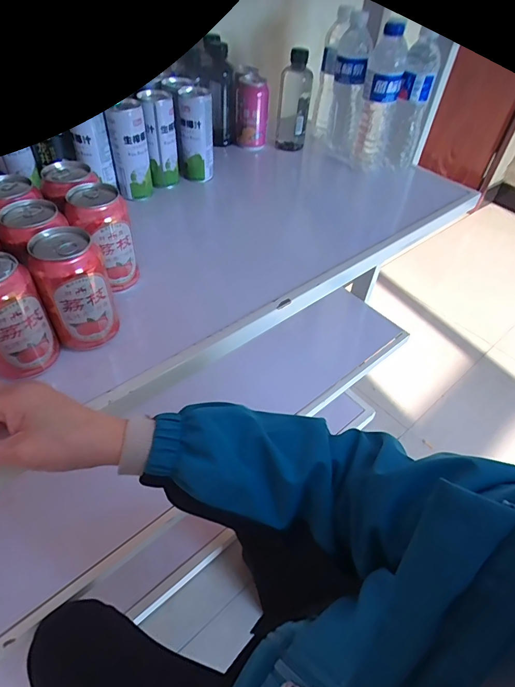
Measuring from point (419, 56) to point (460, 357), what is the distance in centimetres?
120.1

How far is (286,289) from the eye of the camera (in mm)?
1101

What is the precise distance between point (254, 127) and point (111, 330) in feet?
1.909

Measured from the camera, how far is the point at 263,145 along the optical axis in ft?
2.765

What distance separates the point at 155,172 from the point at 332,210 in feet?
1.379

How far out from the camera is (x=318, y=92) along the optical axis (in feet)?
2.777

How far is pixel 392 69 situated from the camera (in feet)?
2.211

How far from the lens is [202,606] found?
0.911m

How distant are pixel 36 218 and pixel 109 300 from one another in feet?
0.353

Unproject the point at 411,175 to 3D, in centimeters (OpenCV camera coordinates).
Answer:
(32.0, -35.0, 84.8)

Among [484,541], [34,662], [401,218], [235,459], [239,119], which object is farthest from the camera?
[401,218]

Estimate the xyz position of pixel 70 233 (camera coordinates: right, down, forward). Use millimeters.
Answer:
(-173, -101, 378)

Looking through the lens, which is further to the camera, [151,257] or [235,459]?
[151,257]

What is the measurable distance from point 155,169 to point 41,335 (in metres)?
0.401

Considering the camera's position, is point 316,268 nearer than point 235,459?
No

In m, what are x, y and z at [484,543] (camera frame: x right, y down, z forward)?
(0.084, 0.074, 0.151)

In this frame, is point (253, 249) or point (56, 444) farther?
point (253, 249)

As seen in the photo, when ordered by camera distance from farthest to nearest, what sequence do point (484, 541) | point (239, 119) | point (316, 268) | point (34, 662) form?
point (316, 268), point (239, 119), point (34, 662), point (484, 541)

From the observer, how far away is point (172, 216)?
770mm

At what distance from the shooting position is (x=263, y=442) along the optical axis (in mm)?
350

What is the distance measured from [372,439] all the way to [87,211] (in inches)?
14.55

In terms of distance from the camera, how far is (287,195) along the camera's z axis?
928mm

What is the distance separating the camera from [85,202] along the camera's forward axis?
0.430 metres
